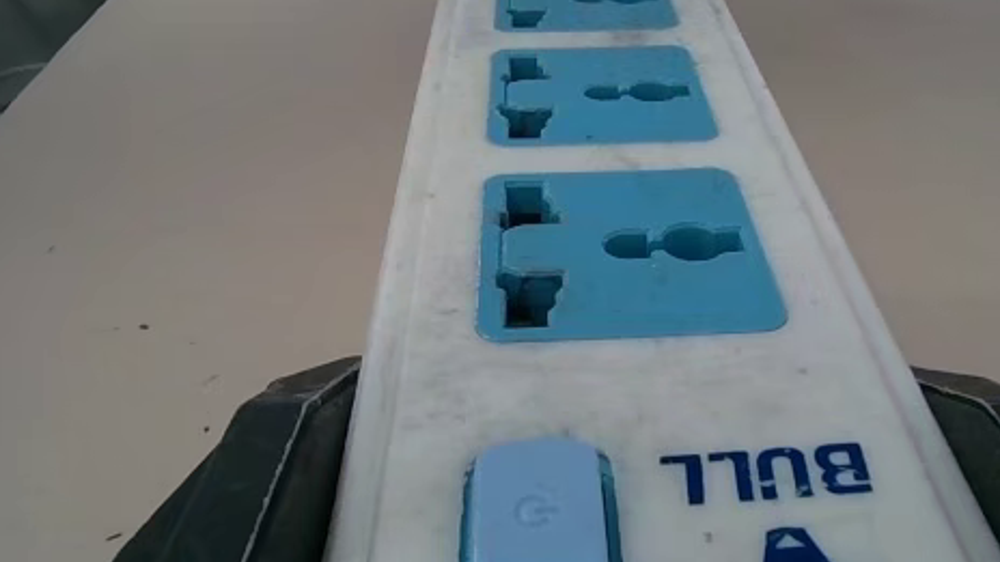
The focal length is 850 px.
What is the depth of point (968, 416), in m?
0.077
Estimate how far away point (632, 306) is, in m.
0.088
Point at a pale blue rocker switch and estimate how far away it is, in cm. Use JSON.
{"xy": [539, 545], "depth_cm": 6.4}
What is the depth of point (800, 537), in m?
0.068
